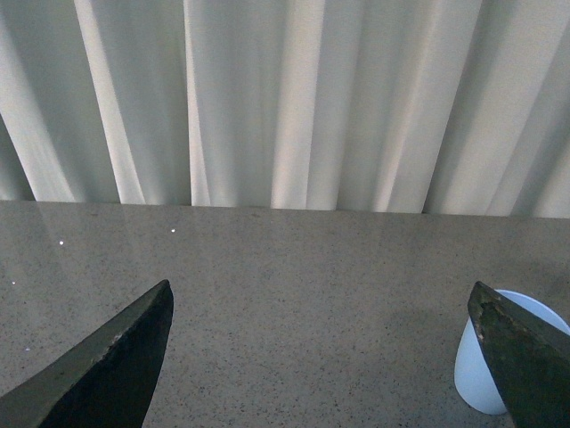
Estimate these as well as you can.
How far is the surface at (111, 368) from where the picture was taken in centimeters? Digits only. 7.0
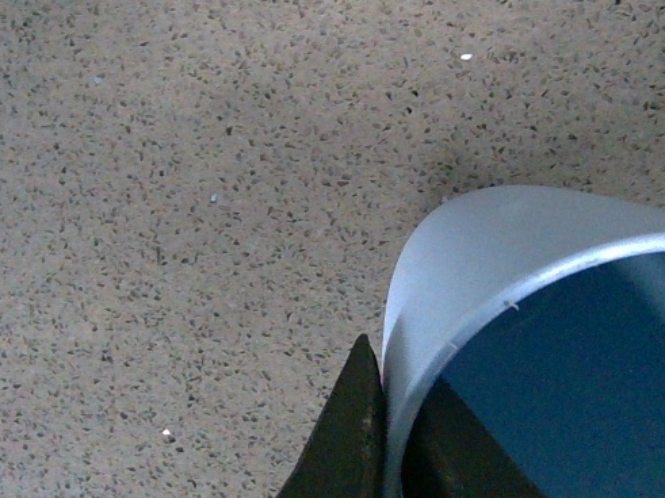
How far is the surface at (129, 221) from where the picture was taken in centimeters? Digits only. 20.6
